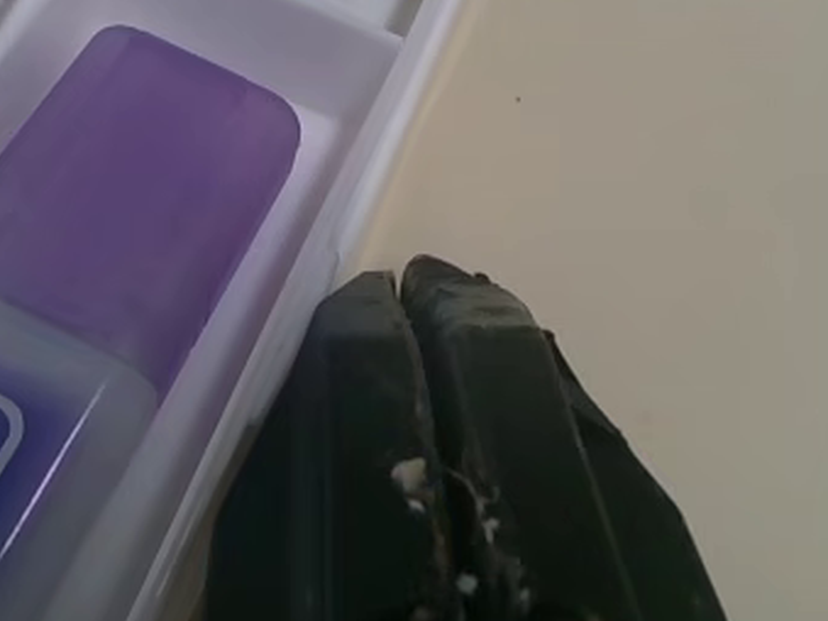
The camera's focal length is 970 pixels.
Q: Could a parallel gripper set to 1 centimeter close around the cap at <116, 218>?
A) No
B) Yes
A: A)
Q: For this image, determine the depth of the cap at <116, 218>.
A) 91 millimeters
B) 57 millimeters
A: A)
